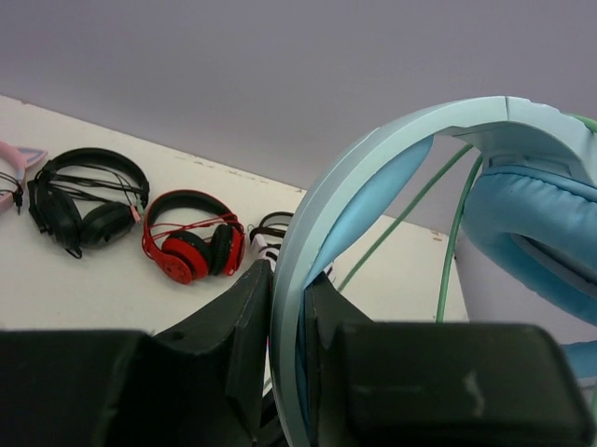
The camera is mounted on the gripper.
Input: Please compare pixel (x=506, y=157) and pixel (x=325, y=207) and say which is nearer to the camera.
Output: pixel (x=325, y=207)
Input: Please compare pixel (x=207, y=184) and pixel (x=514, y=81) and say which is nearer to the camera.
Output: pixel (x=514, y=81)
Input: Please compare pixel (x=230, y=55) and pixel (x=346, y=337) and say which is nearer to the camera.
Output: pixel (x=346, y=337)
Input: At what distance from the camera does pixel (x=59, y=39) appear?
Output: 57.4cm
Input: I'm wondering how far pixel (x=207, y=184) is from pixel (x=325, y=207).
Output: 66.9cm
